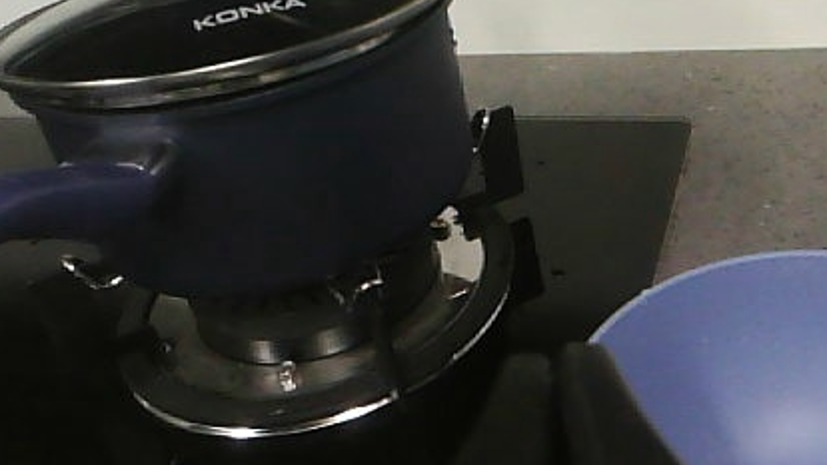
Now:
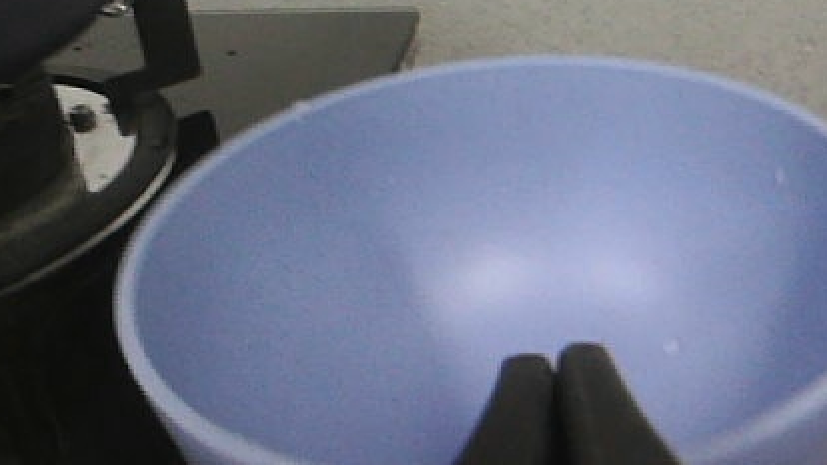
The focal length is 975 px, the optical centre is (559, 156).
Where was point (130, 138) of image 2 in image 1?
[476, 246]
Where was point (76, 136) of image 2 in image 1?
[439, 247]
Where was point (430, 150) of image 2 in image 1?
[736, 319]
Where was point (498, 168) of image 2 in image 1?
[789, 334]
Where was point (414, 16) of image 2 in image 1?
[686, 127]
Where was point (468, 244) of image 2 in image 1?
[763, 391]
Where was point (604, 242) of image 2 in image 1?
out of view
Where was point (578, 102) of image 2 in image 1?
out of view
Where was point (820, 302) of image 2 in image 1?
out of view
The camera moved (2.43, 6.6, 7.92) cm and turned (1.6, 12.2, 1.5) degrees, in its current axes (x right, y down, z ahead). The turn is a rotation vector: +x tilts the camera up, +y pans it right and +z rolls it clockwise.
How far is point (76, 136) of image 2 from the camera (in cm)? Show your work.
Match in image 1: (439, 247)
Lens distortion: small
With the camera's turn undone = (439, 247) rotated by (-1.6, -12.2, -1.5) degrees = (221, 286)
Shift in y = 286 - 136 = 150 px
Pixels from centre = 286 - 156 = 130 px
Depth = (focal length * move down - pixels from centre * move ahead) / shift = (975 * 6.6 - 130 * 7.92) / 150 = (6435 - 1029.6) / 150 = 5405.4 / 150 = 36.0 cm
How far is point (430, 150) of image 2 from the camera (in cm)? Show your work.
Match in image 1: (736, 319)
Lens distortion: small
With the camera's turn undone = (736, 319) rotated by (-1.6, -12.2, -1.5) degrees = (531, 342)
Shift in y = 342 - 150 = 192 px
Pixels from centre = 342 - 156 = 186 px
Depth = (focal length * move down - pixels from centre * move ahead) / shift = (975 * 6.6 - 186 * 7.92) / 192 = (6435 - 1473.12) / 192 = 4961.88 / 192 = 25.8 cm
